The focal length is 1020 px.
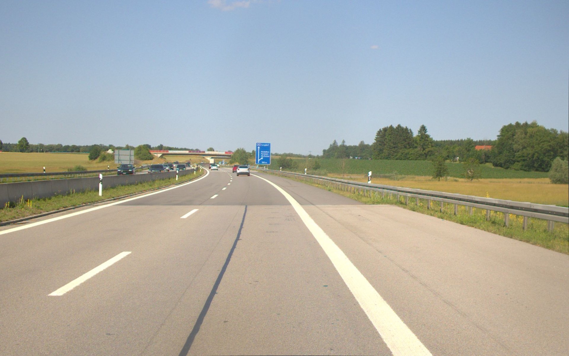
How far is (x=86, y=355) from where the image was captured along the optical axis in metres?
8.30

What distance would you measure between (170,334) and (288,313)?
1690 millimetres

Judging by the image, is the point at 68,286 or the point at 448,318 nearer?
the point at 448,318

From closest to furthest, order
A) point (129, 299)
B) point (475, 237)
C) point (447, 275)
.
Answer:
1. point (129, 299)
2. point (447, 275)
3. point (475, 237)

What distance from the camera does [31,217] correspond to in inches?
1176

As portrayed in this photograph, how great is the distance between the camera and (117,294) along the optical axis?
12.2 metres

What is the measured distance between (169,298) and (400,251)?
7423 mm

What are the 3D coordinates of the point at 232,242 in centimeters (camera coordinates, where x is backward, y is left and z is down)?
(-2052, 101, 137)

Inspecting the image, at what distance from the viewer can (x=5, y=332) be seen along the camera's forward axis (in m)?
9.40

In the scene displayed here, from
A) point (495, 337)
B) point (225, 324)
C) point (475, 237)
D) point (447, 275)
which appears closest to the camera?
point (495, 337)

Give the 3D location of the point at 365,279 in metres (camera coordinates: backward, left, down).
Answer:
(-14.10, -1.15, 1.45)

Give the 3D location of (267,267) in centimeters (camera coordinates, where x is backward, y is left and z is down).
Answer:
(-1544, 23, 141)

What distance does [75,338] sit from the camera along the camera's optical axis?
9.11m

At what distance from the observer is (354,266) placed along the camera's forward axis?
618 inches

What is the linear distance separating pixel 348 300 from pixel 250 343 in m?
3.04

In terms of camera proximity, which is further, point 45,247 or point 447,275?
point 45,247

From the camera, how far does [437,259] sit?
16.9 m

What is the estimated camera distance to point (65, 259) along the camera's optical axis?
1676 centimetres

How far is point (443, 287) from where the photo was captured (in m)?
12.9

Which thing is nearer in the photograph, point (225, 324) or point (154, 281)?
point (225, 324)

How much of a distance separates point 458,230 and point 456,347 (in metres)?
15.7

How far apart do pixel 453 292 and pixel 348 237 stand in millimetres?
9456

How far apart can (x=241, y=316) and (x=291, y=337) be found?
138cm
